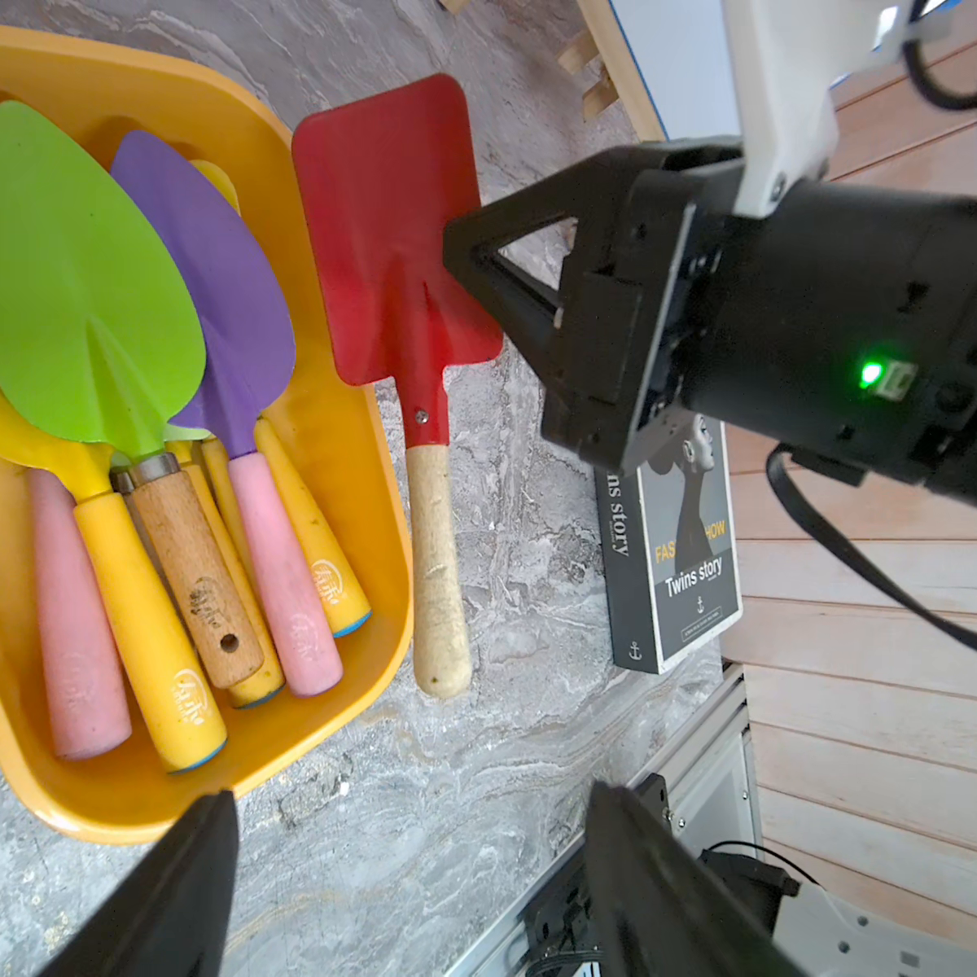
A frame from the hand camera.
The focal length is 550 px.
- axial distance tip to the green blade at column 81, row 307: 4.8 inches
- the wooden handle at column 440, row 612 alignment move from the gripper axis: right 0.4 inches, down 1.0 inches
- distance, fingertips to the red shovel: 6.9 inches
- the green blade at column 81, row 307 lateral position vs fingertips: left 4.2 inches
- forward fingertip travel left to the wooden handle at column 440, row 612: 3.3 inches
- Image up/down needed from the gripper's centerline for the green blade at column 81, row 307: up
